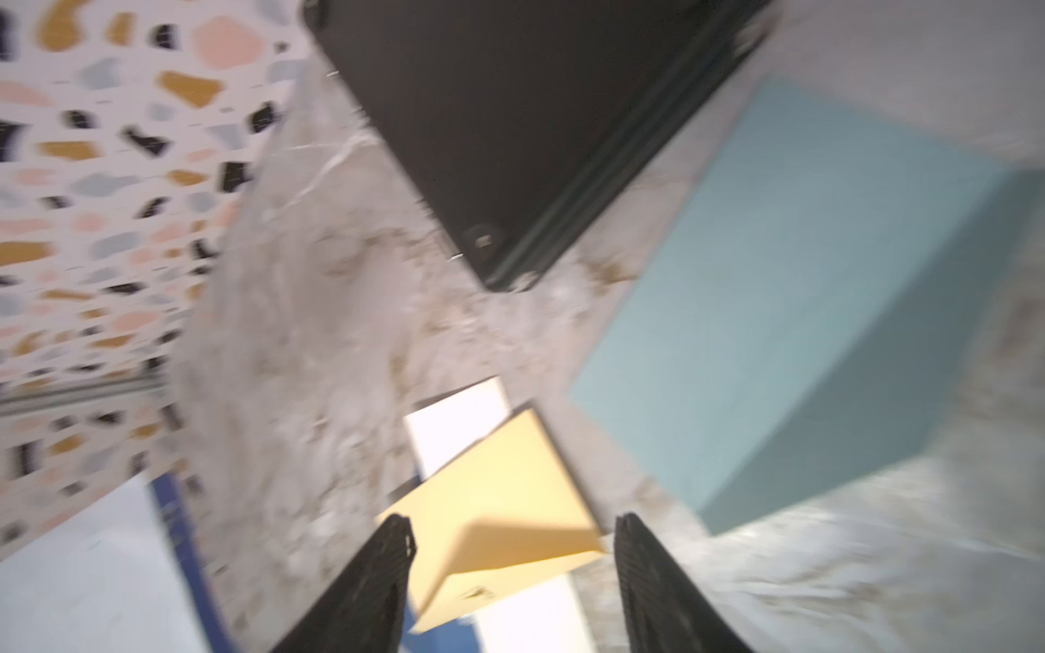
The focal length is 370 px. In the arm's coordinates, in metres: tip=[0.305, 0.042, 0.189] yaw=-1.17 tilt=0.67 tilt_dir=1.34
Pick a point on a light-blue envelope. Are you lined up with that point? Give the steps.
Light-blue envelope: at (791, 293)
Going straight down, the gripper lands at: (660, 388)
Offset right in the image ≈ 0.066 m
Offset up in the image ≈ 0.059 m
Image right, in the arm's axes = (cos(yaw), sin(yaw)) = (cos(-1.17), sin(-1.17)) = (0.390, -0.921)
Image up, in the arm's axes = (-sin(yaw), cos(yaw)) = (0.921, 0.390)
Move = offset right * image right + offset up * image up = 0.066 * (0.390, -0.921) + 0.059 * (0.921, 0.390) = (0.080, -0.038) m
Goal = tip + move = (0.305, 0.042) + (0.080, -0.038) = (0.385, 0.004) m
Distance to move = sqrt(0.080^2 + (-0.038)^2) = 0.089 m
Lined up (within 0.02 m)? 0.089 >= 0.02, so no
